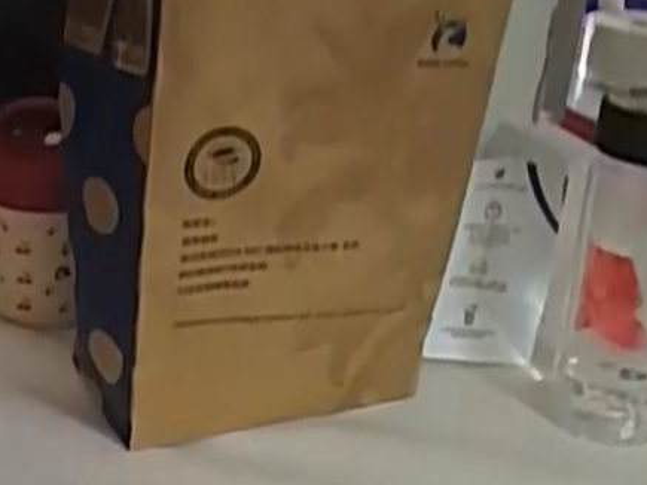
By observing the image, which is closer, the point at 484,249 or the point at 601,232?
the point at 601,232

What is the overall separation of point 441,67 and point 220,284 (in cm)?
18.8

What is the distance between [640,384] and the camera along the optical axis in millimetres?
842

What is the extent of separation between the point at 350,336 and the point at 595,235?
17.6 centimetres

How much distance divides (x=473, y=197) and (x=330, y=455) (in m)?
0.223

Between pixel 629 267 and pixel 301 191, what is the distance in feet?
0.767

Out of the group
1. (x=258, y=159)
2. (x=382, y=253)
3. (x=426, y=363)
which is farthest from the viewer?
(x=426, y=363)

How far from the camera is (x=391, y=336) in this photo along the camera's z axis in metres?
0.773

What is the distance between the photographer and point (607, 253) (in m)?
0.792

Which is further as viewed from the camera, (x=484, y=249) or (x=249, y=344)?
(x=484, y=249)

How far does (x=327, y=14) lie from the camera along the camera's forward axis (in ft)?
2.264

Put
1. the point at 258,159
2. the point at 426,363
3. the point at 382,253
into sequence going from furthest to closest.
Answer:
the point at 426,363 > the point at 382,253 > the point at 258,159

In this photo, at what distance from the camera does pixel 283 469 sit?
704 mm

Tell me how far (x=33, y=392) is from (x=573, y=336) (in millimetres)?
374

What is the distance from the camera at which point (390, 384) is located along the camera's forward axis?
0.793 meters

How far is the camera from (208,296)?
0.716 m

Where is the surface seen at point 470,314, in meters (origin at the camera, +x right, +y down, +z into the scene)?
(0.109, 0.053, 0.876)

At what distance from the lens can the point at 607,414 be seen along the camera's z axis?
793mm

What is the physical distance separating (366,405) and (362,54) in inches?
9.65

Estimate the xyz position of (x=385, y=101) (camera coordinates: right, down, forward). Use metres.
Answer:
(0.038, -0.085, 0.720)

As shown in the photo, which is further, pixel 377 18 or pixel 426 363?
pixel 426 363

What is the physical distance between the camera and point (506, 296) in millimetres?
877

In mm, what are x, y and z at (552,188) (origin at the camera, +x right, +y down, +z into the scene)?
(162, -38, 847)
